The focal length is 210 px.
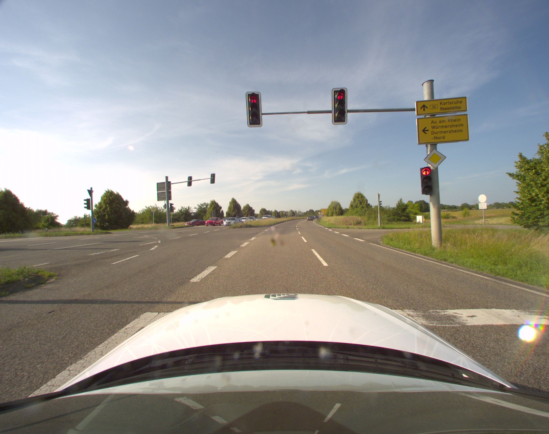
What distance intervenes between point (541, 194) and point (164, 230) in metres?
32.3

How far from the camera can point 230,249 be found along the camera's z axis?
962 cm

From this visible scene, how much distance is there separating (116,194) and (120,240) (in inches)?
1330

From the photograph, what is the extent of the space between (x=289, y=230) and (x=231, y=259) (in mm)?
15243

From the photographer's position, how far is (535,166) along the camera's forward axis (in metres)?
11.2

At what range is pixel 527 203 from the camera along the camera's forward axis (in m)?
11.4

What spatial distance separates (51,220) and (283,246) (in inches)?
3036

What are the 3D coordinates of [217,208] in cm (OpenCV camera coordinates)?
(-1997, -236, 6723)

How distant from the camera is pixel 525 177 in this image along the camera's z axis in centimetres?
1190

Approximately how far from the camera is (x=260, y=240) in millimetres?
13248

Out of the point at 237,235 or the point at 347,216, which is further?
the point at 347,216

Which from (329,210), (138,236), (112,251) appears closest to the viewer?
(112,251)

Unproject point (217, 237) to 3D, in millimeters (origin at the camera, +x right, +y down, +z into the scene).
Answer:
(-4615, 1624, 15505)

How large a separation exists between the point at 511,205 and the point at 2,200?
6274 cm

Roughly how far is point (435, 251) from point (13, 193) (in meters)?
59.1

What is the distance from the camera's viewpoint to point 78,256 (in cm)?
850

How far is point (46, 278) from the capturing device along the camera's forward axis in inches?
199

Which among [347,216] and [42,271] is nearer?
[42,271]

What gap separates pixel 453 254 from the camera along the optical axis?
722cm

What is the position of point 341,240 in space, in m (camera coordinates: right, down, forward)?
(4.06, 1.54, 13.19)

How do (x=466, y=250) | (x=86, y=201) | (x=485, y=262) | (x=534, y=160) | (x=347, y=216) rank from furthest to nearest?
(x=347, y=216) → (x=86, y=201) → (x=534, y=160) → (x=466, y=250) → (x=485, y=262)

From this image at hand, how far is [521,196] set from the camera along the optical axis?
11.2m

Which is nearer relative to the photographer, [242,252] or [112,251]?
[242,252]
